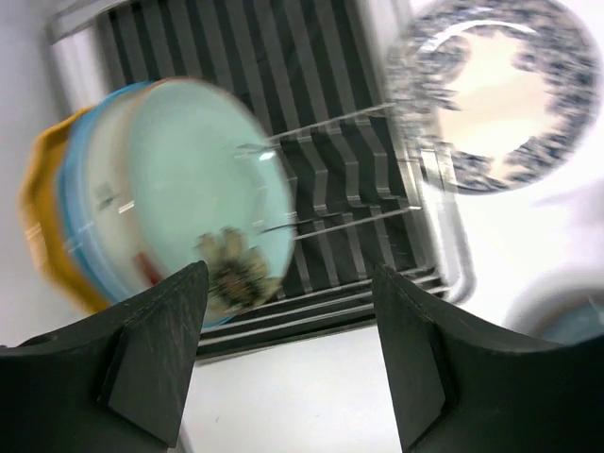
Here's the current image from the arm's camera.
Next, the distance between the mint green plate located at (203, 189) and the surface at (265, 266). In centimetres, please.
9.2 centimeters.
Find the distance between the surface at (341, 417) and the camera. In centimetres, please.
44.4 centimeters.
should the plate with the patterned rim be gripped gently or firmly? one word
Gently
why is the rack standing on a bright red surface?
It isn't, the surface is white.
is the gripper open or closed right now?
The gripper is open.
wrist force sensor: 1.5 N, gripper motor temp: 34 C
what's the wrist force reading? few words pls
1.5 N
